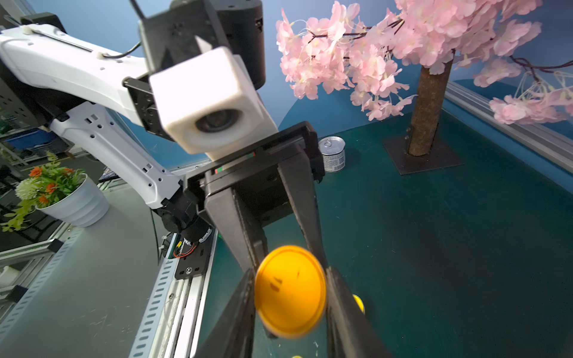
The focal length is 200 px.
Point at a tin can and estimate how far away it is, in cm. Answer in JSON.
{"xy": [331, 144], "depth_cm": 56.1}
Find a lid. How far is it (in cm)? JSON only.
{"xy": [289, 280], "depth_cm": 8.6}
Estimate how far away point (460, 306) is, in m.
0.303
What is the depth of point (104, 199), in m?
0.678
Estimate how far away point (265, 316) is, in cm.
8.3
